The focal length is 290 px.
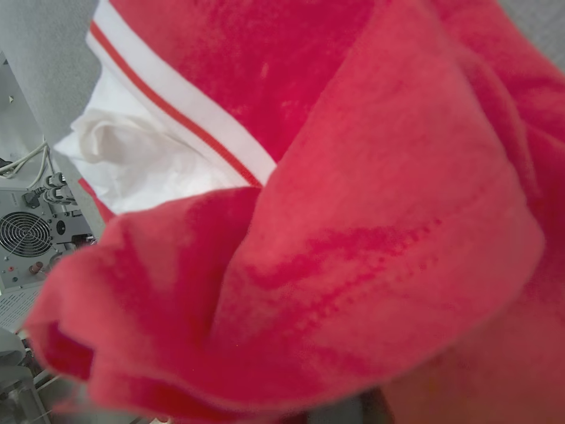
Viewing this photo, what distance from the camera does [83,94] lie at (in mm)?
149

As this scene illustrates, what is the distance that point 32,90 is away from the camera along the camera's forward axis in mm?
169

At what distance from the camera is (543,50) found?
0.254 feet

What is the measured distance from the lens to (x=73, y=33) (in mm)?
149

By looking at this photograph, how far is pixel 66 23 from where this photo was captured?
151mm

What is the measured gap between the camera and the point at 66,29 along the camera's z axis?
15.1cm

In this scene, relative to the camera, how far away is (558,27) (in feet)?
0.248

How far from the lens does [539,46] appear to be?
3.05 inches
